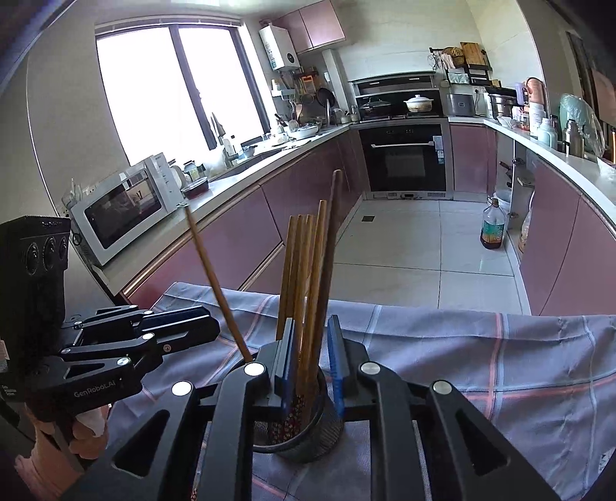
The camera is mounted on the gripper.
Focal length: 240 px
(1) Camera-to-surface at x=320, y=120 range (meters)? Return JSON.
Solution: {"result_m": 2.0}
(2) Which of the surface at x=349, y=84 and the surface at x=453, y=146 is the camera farther from? Return JSON.
Solution: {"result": "surface at x=349, y=84"}
(3) What distance separates the surface at x=473, y=158 from the camera (meters)? Return JSON.
Solution: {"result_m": 1.5}
(4) From the camera, how far is the surface at x=185, y=110 (meters)? Return JSON.
Solution: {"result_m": 1.2}
